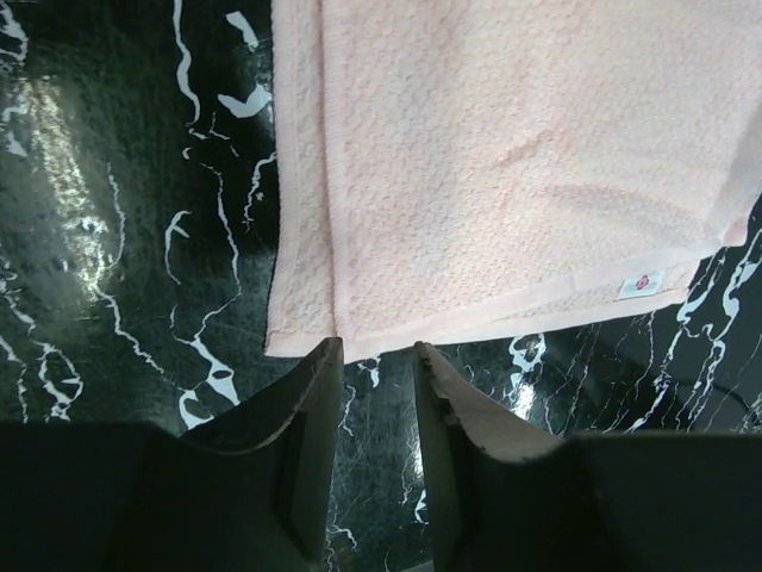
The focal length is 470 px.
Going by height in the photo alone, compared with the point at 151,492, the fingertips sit higher.
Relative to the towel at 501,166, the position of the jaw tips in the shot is lower.
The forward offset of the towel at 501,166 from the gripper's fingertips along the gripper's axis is 0.08 metres.
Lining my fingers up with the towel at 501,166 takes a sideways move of 0.05 metres right.
